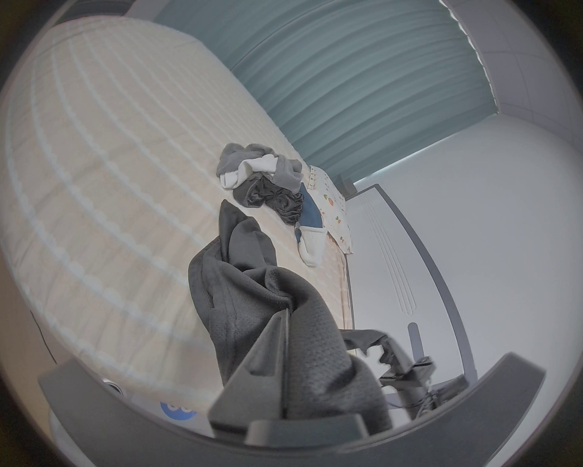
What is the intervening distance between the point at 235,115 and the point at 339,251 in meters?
0.903

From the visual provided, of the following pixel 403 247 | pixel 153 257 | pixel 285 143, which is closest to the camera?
pixel 153 257

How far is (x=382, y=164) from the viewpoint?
4.800ft

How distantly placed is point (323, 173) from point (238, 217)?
1033 millimetres

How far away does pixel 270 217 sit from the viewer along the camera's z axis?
490mm

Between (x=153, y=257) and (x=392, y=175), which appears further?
(x=392, y=175)

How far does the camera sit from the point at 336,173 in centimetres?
165.2

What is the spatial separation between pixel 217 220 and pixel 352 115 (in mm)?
1582

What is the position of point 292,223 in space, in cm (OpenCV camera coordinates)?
(0.6, -3.6, 58.0)

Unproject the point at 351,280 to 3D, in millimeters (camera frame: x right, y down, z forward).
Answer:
(322, 253, 794)

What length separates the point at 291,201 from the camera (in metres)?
0.508

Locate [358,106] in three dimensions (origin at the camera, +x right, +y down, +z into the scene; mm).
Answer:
(623, -1168, 1141)

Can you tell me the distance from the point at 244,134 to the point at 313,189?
1.644ft

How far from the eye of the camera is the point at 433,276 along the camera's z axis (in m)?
0.519

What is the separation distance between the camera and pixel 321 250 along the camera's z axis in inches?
21.34

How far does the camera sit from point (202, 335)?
7.62 inches

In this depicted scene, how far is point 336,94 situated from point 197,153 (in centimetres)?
146.4

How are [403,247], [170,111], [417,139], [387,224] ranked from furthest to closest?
[417,139] > [387,224] > [403,247] > [170,111]

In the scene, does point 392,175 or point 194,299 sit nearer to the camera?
point 194,299

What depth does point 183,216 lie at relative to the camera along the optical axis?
0.822 ft

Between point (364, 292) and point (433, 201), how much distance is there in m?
0.731

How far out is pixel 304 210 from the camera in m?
0.550

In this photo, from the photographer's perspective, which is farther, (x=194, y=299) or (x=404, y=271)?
(x=404, y=271)
